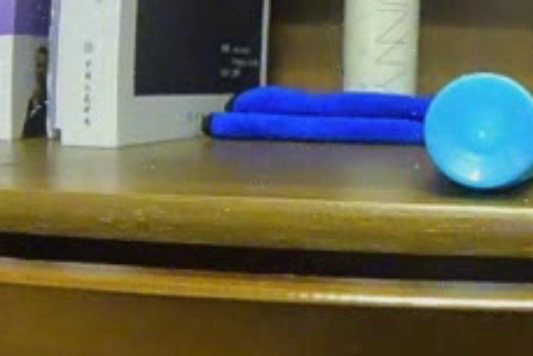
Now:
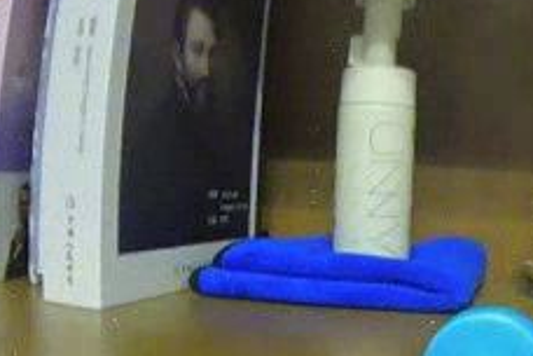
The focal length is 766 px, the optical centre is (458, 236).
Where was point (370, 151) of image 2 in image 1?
[377, 1]
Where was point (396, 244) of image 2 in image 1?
[402, 86]
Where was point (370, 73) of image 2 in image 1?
out of view
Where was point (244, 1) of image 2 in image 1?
out of view
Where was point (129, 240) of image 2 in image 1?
[145, 82]
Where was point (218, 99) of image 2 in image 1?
out of view
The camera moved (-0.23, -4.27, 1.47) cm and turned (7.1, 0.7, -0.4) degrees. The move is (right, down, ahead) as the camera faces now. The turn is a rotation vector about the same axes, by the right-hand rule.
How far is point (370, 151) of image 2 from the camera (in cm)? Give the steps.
Same point in image 1: (377, 1)
Lens distortion: too large to triangulate
Depth by eye ≈ 42.1 cm
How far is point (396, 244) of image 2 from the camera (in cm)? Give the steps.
Same point in image 1: (402, 86)
Lens distortion: too large to triangulate
Depth by eye ≈ 42.6 cm
